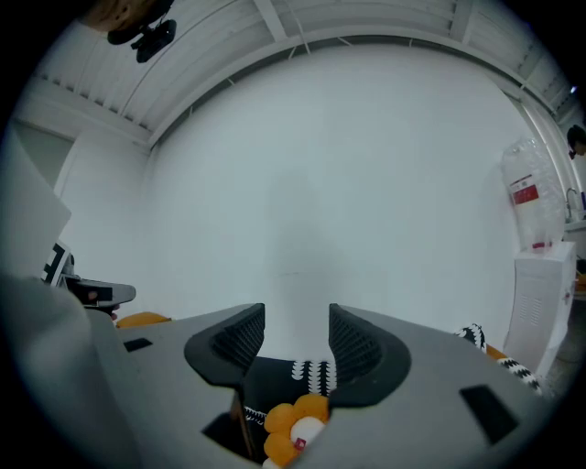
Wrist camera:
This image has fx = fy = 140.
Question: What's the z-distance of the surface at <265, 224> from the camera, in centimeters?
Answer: around 58 centimeters

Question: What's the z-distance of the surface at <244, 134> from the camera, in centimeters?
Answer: around 69 centimeters

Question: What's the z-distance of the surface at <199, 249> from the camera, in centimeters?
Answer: around 69 centimeters

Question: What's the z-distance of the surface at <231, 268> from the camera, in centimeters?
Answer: around 61 centimeters

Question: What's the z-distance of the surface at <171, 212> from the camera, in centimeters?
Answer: around 84 centimeters

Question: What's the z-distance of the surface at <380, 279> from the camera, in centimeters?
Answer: around 43 centimeters

